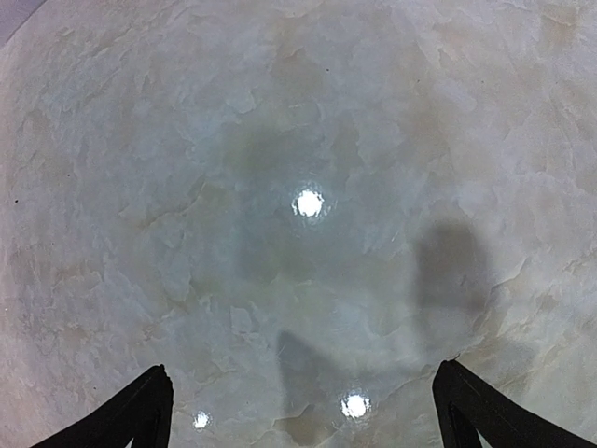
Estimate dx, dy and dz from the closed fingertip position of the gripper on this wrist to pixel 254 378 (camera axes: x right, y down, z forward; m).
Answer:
(-0.029, 0.041, 0.081)

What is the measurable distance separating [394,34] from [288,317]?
7.01 inches

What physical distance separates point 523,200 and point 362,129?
0.325 ft

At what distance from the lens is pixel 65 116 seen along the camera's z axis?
0.224 m

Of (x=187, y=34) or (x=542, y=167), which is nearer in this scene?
(x=542, y=167)

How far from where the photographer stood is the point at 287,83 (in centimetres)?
17.7

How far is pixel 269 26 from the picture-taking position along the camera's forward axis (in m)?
0.181

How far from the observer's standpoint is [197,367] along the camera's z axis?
0.183 meters

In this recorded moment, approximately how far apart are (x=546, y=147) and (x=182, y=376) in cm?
26.8

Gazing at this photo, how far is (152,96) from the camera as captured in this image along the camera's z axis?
199 millimetres

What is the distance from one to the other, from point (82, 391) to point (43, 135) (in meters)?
0.243

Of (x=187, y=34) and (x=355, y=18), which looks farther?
(x=187, y=34)

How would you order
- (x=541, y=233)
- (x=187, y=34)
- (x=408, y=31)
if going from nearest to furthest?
1. (x=541, y=233)
2. (x=408, y=31)
3. (x=187, y=34)

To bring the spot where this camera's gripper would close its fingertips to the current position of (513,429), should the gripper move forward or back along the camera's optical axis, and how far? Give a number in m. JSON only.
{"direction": "back", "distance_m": 0.043}

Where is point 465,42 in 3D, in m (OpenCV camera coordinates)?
(0.100, -0.109, 0.153)

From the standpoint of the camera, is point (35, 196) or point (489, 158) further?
point (35, 196)

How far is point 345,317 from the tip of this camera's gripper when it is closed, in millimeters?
75

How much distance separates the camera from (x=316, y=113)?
17.2 centimetres

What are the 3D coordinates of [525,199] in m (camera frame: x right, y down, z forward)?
(0.124, -0.013, 0.144)

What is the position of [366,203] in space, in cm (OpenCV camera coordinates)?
(3.5, -1.0, 16.4)

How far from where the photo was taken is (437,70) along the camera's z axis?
0.516ft

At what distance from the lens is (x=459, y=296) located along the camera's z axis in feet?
0.496

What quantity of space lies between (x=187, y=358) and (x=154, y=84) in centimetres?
19.2

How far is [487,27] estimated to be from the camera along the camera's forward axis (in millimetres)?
150

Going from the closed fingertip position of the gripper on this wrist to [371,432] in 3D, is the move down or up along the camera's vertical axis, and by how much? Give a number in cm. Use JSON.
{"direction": "down", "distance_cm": 7.2}

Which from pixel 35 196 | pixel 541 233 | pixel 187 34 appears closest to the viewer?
pixel 541 233

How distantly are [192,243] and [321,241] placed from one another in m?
0.079
